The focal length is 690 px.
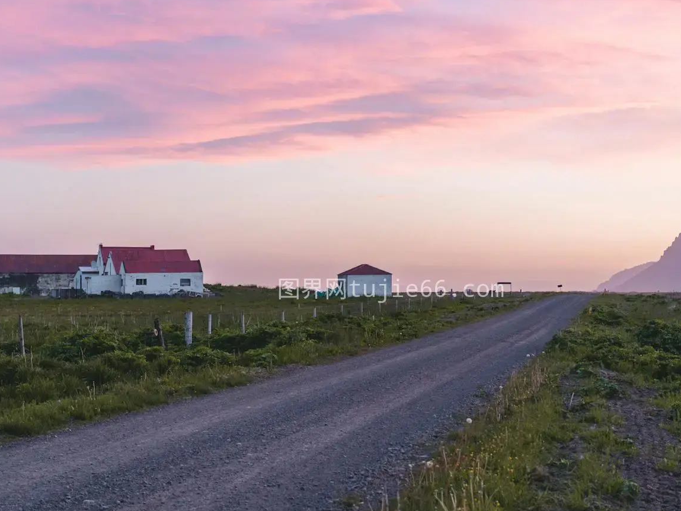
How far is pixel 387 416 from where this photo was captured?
43.0 feet

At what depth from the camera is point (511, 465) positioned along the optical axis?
8.94m

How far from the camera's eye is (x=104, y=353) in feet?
69.2

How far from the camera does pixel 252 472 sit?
931cm

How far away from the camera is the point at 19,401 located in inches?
577

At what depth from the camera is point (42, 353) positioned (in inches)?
841

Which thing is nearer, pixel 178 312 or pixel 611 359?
pixel 611 359

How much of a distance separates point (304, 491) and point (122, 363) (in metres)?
10.6

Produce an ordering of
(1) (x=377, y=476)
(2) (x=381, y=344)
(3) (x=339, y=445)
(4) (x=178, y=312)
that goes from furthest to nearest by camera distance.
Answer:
(4) (x=178, y=312) > (2) (x=381, y=344) > (3) (x=339, y=445) > (1) (x=377, y=476)

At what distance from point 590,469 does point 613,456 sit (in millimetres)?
1318

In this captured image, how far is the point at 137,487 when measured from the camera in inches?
341

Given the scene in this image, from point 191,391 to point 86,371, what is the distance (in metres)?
2.99

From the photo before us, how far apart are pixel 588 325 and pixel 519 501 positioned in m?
30.1

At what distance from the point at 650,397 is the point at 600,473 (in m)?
7.92

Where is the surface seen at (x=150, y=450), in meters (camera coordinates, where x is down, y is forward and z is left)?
(2.96, 10.54, 2.86)

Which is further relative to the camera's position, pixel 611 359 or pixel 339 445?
pixel 611 359

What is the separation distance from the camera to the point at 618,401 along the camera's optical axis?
14808mm

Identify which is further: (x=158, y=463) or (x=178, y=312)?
(x=178, y=312)

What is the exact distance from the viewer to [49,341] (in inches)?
1014

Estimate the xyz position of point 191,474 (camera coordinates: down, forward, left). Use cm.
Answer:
(293, 923, 198)

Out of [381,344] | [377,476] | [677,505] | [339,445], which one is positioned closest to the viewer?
[677,505]

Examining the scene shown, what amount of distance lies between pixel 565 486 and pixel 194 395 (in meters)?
9.60

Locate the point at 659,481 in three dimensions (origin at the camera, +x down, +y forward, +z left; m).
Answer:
(2.97, 8.71, -4.19)
